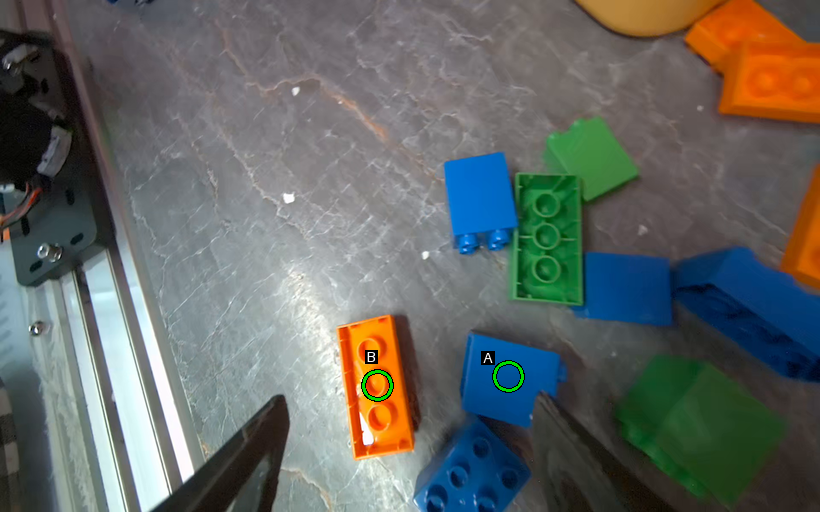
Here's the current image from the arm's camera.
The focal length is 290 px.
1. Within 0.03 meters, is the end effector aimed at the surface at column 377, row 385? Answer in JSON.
{"estimate": false}
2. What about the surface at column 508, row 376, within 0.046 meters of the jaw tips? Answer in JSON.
{"estimate": false}
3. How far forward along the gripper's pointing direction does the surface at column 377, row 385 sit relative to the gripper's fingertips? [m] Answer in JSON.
{"estimate_m": 0.047}
